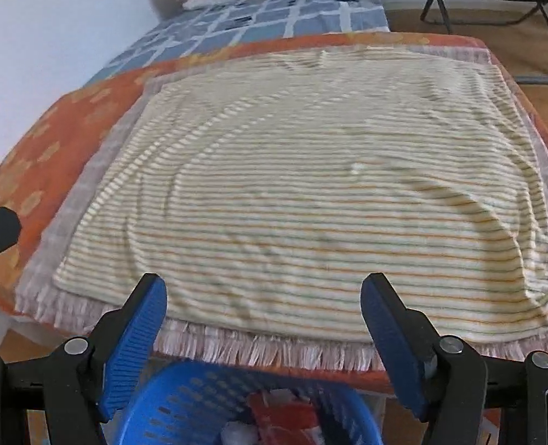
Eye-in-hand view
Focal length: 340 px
Out of the spot at 88,285 and the spot at 176,15, which is closer in?
=> I'd say the spot at 88,285.
Please verify whether the lens is less than 70 cm from the spot at 391,124. Yes or no?
=> yes
Taking 10 cm as the threshold, is the spot at 238,289 beyond it from the camera? Yes or no?
=> yes
